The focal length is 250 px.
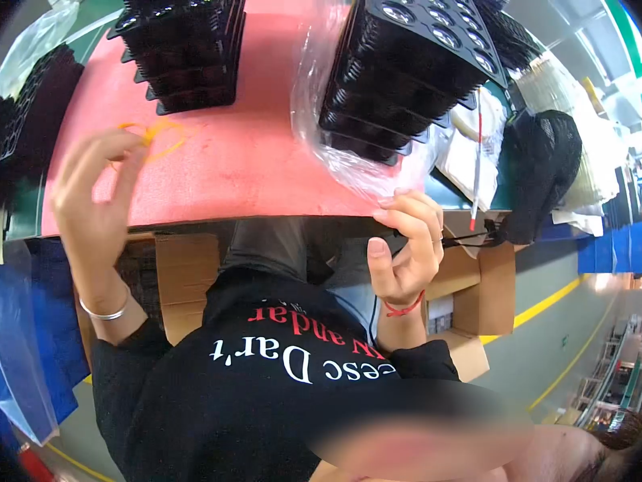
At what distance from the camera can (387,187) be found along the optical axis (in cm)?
23.9

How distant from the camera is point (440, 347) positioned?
0.355 m

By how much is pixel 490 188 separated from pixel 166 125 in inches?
16.71

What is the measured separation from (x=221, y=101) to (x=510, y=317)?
116.1 centimetres

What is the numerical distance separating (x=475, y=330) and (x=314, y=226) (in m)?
0.881

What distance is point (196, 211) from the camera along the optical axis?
0.222m

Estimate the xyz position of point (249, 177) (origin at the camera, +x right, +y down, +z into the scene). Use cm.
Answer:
(-7.2, -6.4, 23.5)

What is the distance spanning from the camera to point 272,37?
0.234 meters

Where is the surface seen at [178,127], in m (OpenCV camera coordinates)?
(-0.159, -0.125, 0.219)

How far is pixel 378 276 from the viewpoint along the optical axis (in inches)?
8.05

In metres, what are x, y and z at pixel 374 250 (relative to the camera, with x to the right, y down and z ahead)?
(0.043, 0.008, 0.197)

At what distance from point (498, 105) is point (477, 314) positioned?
0.854 metres

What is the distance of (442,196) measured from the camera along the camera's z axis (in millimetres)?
299

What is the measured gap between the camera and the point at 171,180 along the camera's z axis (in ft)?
0.710

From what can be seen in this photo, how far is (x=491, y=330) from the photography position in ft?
2.697

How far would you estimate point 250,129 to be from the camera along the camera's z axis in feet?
0.779
